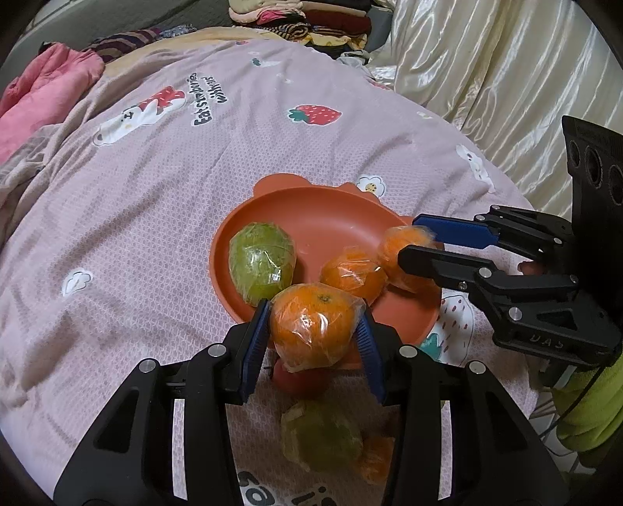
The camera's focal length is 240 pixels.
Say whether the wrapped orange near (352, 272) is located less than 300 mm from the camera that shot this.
yep
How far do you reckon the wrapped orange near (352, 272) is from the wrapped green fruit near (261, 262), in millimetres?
50 mm
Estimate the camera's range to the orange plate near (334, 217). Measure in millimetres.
189 mm
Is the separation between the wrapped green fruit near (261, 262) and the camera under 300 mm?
yep
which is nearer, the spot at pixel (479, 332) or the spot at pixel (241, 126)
the spot at pixel (479, 332)
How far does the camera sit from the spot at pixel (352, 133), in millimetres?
258 mm
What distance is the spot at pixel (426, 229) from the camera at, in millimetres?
146 mm
